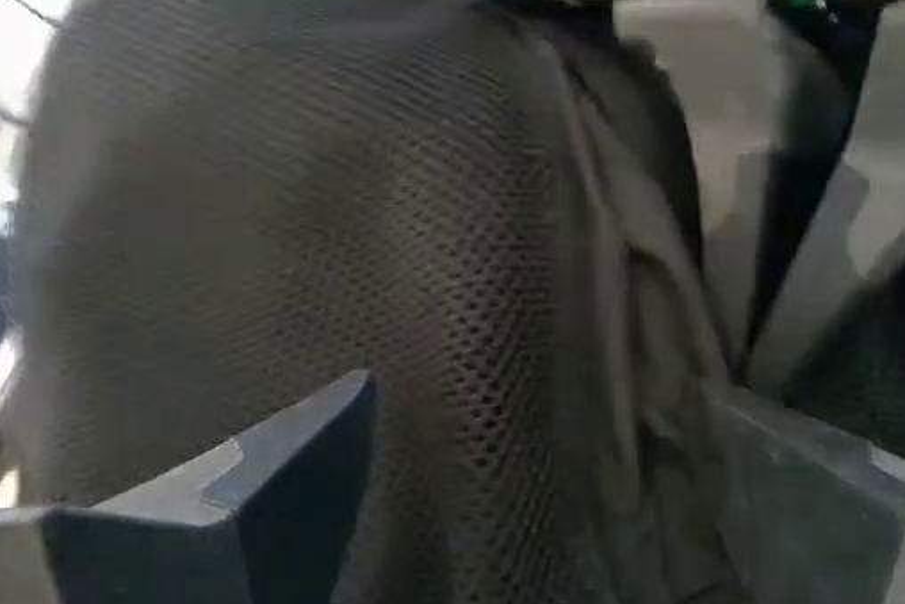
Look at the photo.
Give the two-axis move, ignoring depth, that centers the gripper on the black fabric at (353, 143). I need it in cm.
left by 3.6 and up by 4.6
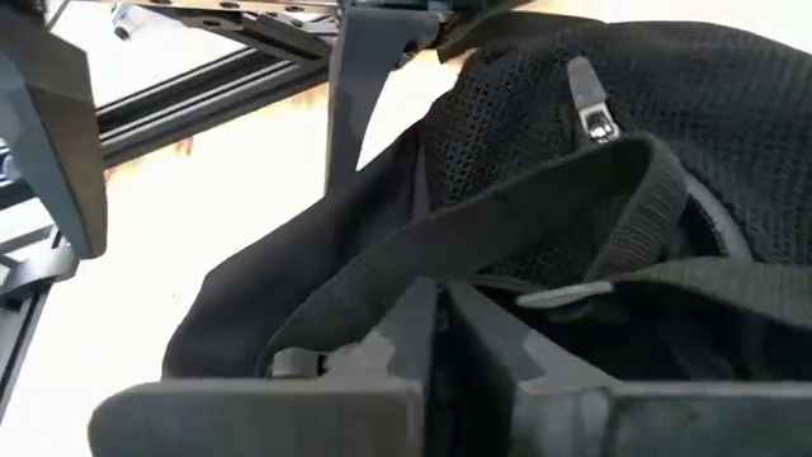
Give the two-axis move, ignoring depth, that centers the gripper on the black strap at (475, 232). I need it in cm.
right by 0.9 and up by 1.5
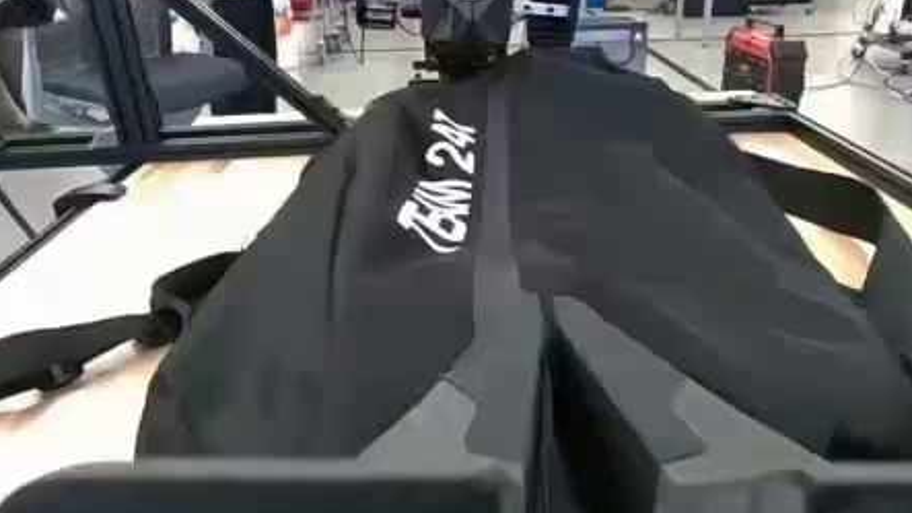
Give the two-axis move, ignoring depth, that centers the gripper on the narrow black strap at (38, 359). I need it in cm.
left by 26.0 and down by 14.7
